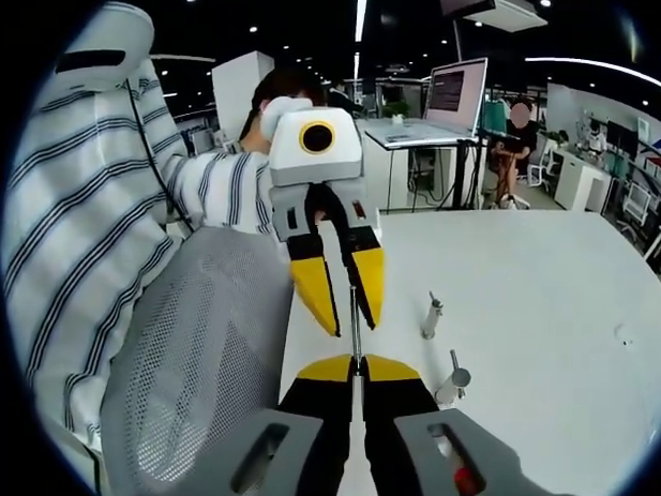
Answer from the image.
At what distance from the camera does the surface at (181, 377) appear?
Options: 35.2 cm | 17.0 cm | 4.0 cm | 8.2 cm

17.0 cm

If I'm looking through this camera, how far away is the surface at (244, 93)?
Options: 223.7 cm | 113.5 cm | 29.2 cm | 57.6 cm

223.7 cm

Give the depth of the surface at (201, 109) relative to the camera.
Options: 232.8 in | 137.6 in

137.6 in

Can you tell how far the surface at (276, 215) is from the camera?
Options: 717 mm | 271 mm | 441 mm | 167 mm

167 mm

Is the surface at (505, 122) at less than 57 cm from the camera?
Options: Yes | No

No

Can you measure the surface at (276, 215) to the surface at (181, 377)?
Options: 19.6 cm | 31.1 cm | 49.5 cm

19.6 cm

